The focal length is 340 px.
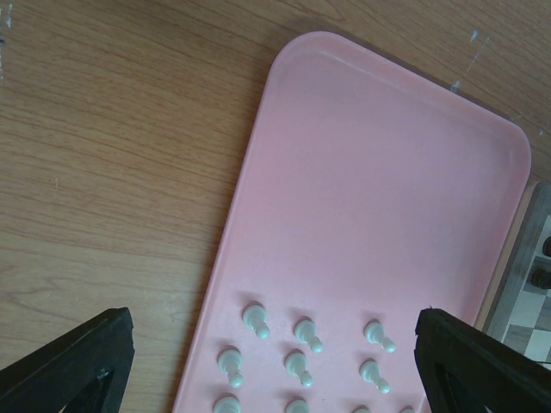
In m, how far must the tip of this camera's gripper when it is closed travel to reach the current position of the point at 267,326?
0.136

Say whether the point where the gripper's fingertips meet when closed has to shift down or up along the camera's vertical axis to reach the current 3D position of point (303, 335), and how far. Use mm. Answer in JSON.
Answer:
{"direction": "down", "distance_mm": 52}

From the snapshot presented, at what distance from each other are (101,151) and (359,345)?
0.218m

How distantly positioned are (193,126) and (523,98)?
25.5 cm

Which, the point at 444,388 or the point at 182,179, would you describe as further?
the point at 182,179

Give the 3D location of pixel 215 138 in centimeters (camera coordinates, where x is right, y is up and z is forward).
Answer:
(-3.2, 4.0, 19.2)

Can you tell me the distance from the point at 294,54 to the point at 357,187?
0.303ft

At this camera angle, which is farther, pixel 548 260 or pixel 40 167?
pixel 548 260

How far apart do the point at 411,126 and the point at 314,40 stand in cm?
9.0

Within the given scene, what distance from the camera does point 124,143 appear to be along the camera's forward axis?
17.8 centimetres

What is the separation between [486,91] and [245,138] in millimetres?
188

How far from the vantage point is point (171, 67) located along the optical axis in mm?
178

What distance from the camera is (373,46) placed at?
0.698 feet

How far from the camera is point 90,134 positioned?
172 mm

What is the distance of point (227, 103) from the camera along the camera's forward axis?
0.191 metres

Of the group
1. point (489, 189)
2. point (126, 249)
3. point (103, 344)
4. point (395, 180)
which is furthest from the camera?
point (489, 189)

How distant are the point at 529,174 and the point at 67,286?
0.349m

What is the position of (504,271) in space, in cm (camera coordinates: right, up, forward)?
(18.0, -4.9, 25.8)

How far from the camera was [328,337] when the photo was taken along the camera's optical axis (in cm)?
24.1

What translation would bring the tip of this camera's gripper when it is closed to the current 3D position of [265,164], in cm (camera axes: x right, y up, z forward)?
(-0.5, 6.1, 10.7)

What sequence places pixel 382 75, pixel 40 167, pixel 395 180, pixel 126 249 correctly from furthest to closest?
pixel 395 180 > pixel 382 75 > pixel 126 249 > pixel 40 167

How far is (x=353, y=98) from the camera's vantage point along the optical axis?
0.212 meters

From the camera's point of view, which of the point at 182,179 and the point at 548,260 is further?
the point at 548,260

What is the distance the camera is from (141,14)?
16.9cm

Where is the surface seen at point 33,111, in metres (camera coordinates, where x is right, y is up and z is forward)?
(-0.116, 0.047, 0.162)

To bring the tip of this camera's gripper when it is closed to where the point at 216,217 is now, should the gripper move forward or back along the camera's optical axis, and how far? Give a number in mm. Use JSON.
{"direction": "forward", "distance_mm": 106}

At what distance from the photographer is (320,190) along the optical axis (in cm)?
21.8
